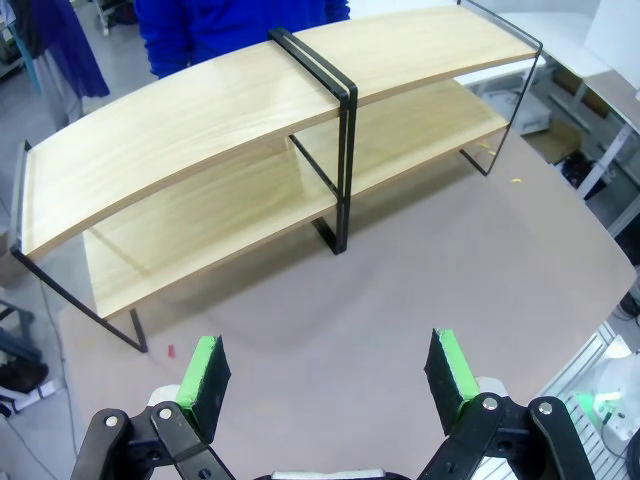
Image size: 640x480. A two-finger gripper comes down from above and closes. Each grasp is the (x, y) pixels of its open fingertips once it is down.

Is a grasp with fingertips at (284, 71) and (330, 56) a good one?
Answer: Yes

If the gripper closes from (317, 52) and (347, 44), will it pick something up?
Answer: No

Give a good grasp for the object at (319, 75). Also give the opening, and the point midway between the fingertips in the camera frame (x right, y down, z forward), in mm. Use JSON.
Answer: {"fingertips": [[290, 78], [327, 53]], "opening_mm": 77, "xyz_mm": [-13, -232, 428]}

